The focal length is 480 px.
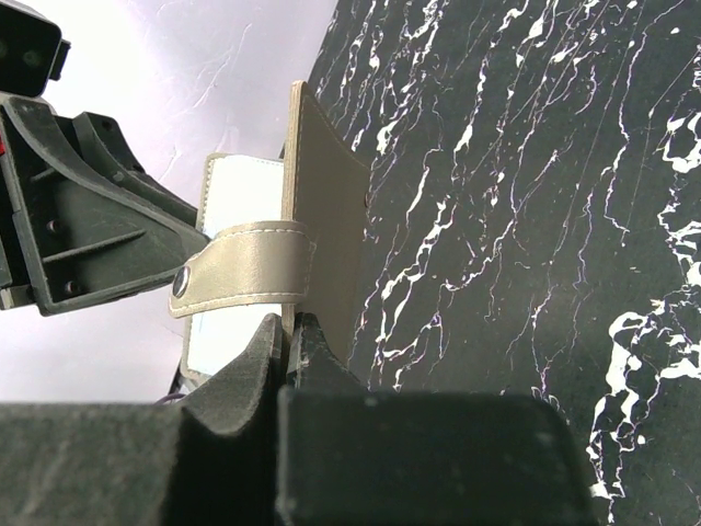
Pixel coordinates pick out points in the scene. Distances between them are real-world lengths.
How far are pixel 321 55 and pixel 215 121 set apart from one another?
203 millimetres

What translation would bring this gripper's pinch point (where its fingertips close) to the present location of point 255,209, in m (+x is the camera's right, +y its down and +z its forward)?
(-0.019, -0.040, 0.041)

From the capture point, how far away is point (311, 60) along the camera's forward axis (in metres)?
0.814

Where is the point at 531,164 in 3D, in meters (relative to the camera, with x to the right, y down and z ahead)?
(0.145, -0.079, 0.394)

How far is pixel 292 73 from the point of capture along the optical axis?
2.624 feet

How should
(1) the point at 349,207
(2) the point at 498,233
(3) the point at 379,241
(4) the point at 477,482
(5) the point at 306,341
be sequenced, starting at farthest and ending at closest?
(3) the point at 379,241
(2) the point at 498,233
(1) the point at 349,207
(5) the point at 306,341
(4) the point at 477,482

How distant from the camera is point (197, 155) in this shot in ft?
2.405

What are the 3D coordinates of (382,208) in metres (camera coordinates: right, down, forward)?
(0.034, -0.059, 0.520)

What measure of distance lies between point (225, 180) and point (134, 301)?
61.0 centimetres

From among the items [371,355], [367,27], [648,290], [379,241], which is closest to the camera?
[648,290]

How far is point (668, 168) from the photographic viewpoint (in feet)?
1.032

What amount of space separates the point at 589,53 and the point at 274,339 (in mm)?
387

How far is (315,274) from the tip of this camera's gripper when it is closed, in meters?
0.019

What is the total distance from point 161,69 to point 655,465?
0.725m

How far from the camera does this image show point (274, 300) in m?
0.118

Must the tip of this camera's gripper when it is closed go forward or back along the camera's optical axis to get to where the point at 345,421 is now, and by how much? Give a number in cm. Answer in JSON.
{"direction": "back", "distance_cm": 11.6}

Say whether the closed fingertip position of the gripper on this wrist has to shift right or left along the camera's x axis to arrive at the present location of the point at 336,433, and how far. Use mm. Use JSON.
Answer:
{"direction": "right", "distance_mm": 18}

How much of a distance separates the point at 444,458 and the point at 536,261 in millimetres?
356

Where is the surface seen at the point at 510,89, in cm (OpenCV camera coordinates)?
(14.3, -15.6, 43.7)

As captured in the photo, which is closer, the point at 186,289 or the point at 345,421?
the point at 345,421

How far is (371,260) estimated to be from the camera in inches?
19.96

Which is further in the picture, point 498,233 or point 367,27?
point 367,27

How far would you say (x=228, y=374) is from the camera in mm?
92

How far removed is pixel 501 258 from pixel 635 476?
17.1cm

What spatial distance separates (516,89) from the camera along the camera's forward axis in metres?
0.433

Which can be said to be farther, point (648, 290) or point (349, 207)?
point (648, 290)

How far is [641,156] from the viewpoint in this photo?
13.00 inches
